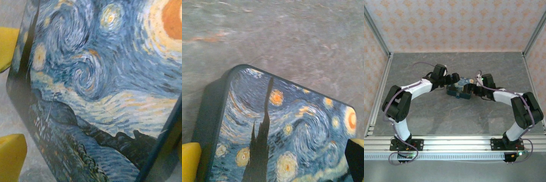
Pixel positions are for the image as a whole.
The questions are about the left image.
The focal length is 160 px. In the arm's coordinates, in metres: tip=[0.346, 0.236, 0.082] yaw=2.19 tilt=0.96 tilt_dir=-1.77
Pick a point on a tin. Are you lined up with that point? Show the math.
Tin: pixel (125, 74)
Spot straight below the gripper: (102, 142)
Error right in the image ≈ 0.021 m
Error up in the image ≈ 0.036 m
Image right, in the arm's axes = (cos(yaw), sin(yaw)) = (cos(2.19), sin(2.19)) = (-0.580, 0.814)
Image up, in the arm's axes = (-sin(yaw), cos(yaw)) = (-0.814, -0.580)
Move = error right * image right + error up * image up = 0.021 * (-0.580, 0.814) + 0.036 * (-0.814, -0.580) = (-0.041, -0.004) m
Goal = tip + move = (0.346, 0.236) + (-0.041, -0.004) = (0.305, 0.232) m
Distance to move = sqrt((-0.041)^2 + (-0.004)^2) = 0.041 m
Lined up (within 0.02 m)? 0.041 >= 0.02, so no
